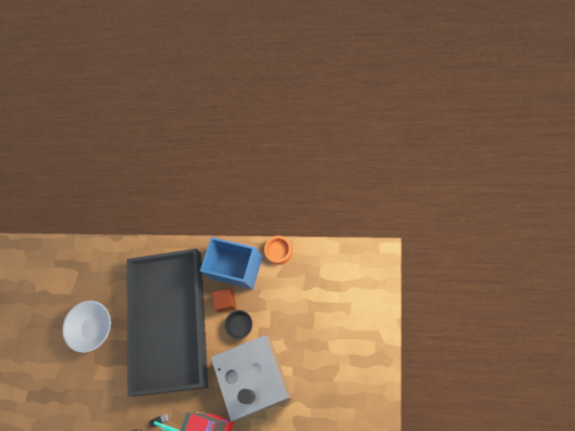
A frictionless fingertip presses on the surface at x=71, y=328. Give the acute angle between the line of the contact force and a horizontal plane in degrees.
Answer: 49
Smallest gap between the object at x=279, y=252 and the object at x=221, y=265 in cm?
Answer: 1
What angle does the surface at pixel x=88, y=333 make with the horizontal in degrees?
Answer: 1
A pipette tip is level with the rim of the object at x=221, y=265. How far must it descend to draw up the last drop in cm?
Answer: 7
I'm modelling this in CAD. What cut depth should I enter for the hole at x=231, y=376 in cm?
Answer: 2
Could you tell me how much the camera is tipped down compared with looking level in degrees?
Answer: 68
